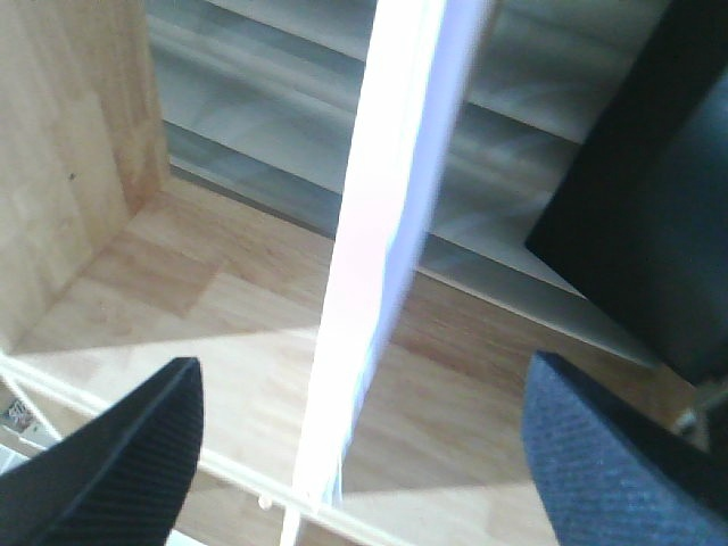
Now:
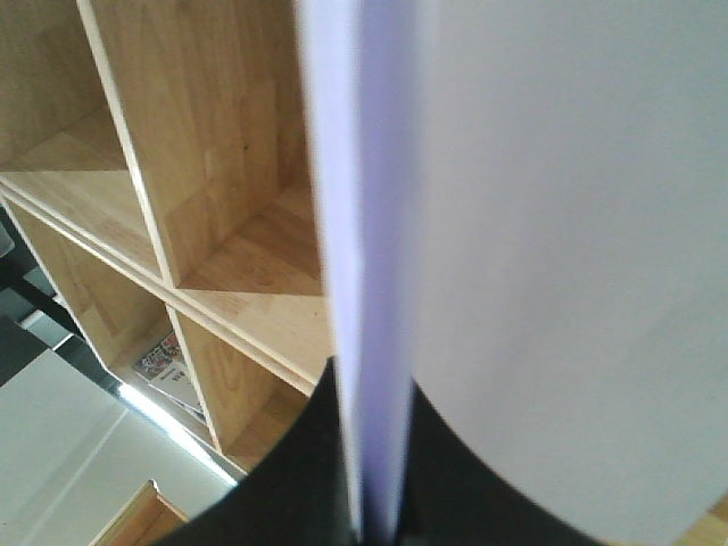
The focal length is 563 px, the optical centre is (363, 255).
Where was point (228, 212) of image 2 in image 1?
[62, 254]
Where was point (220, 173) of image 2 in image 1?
[40, 213]
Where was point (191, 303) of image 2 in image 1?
[30, 371]
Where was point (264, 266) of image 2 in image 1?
[119, 312]
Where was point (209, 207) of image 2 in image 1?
[34, 255]
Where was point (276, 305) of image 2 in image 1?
[138, 358]
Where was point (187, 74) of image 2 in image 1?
out of view
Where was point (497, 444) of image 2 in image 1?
out of view
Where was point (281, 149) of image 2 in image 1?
[123, 170]
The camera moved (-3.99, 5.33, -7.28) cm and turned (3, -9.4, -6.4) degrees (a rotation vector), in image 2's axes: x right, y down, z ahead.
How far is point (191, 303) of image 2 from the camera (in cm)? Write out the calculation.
In image 1: (30, 371)
Lens distortion: small
Corrected for the turn = (30, 371) rotated by (-3, 9.4, 6.4) degrees = (131, 361)
Shift in x = 131 − 191 = -60 px
Pixels from centre = 131 − 363 = -232 px
Depth = (focal length × move right − pixels from centre × move ahead) / shift = (563 × (-3.99) − (-232) × (-7.28)) / (-60) = (-2246.37 − 1688.96) / (-60) = -3935.33 / (-60) = 65.6 cm
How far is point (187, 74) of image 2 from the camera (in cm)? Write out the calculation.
In image 1: out of view, so can't triangulate
Estimated depth ≈ 51.4 cm
